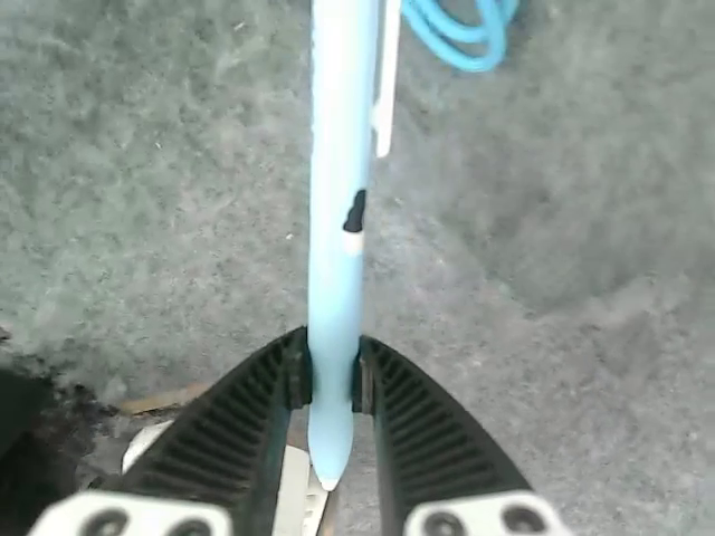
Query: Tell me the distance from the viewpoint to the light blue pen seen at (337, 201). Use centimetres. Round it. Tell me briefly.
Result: Maybe 11 cm.
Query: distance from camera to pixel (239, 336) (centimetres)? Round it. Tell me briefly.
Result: 23 cm, roughly.
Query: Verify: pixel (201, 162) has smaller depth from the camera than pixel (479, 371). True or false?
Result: True.
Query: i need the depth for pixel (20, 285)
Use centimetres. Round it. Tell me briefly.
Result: Depth: 22 cm.
